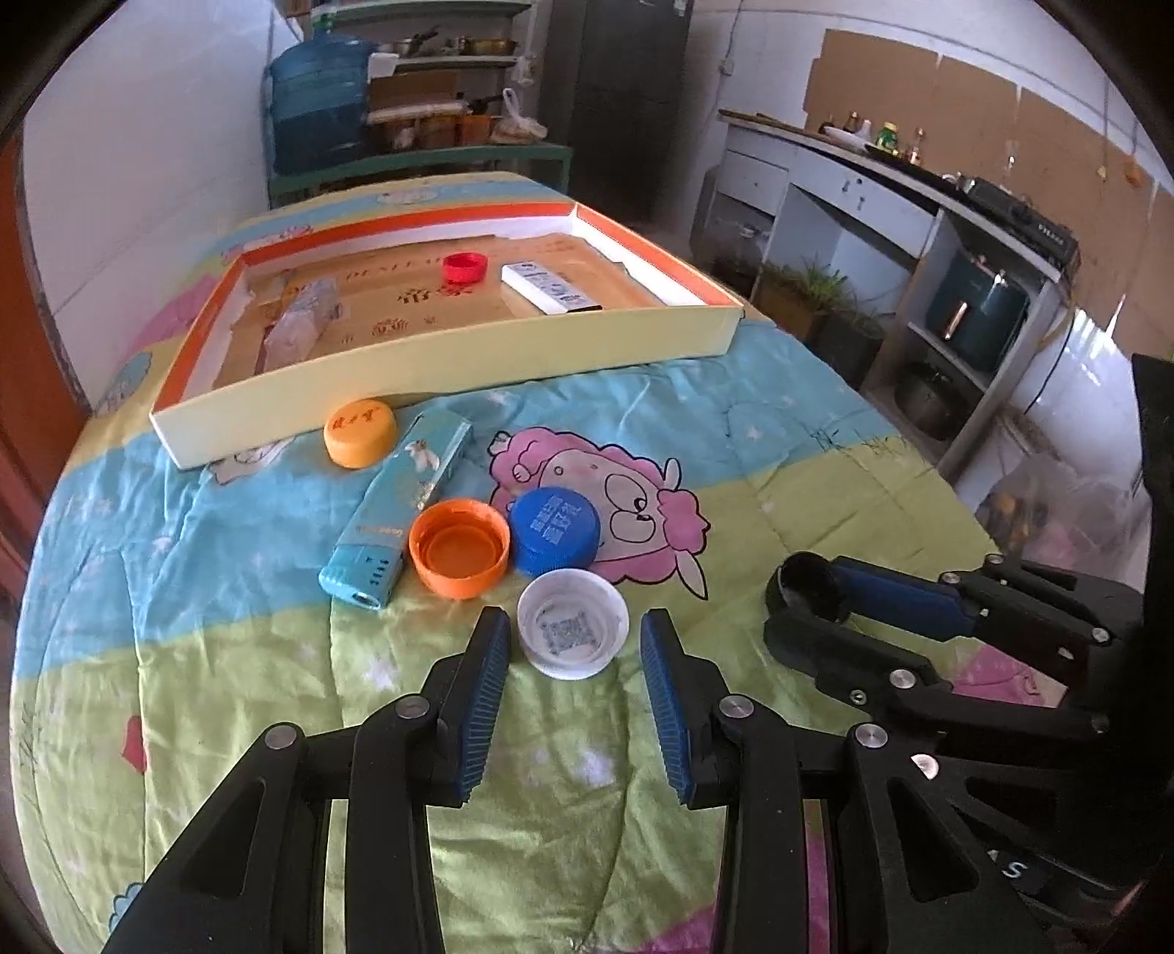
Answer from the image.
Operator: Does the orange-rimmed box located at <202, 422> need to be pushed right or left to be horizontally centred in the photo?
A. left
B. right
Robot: B
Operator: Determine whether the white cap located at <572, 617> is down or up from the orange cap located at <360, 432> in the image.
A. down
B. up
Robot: A
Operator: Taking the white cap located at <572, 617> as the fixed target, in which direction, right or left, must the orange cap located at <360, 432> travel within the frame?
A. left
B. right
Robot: B
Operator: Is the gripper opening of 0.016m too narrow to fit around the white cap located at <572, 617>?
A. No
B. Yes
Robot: B
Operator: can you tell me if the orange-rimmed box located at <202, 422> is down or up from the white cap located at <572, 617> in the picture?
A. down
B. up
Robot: B
